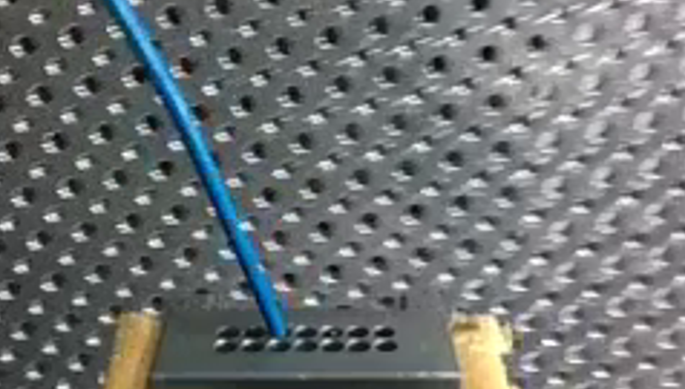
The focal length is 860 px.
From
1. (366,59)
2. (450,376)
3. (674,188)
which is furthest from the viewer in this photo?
(674,188)

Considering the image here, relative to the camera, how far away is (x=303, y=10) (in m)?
0.344

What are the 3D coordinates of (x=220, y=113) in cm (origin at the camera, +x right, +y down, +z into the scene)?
(-5.0, -3.3, 35.4)

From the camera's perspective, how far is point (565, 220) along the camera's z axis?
376 millimetres

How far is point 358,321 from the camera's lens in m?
0.123

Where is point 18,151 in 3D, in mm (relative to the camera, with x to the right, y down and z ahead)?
(-136, -18, 360)

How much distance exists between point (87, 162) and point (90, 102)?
1.06 inches

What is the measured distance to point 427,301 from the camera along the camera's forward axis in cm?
38.3

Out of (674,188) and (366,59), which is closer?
(366,59)

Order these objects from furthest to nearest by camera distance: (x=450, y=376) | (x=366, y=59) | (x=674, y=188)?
(x=674, y=188), (x=366, y=59), (x=450, y=376)

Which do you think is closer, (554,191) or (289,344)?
(289,344)

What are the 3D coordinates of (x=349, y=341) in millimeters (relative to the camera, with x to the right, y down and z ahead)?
(1, 20, 119)

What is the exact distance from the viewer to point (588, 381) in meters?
0.399

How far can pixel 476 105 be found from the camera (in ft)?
1.174

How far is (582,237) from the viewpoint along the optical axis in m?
0.378

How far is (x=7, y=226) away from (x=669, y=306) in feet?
0.953

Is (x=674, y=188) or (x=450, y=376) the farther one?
(x=674, y=188)

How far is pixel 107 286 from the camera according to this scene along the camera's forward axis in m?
0.373

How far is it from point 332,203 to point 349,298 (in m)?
0.045

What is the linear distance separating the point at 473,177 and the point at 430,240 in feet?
0.107

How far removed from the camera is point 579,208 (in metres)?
0.375

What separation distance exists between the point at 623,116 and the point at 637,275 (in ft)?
0.240

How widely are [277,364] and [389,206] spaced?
258 millimetres
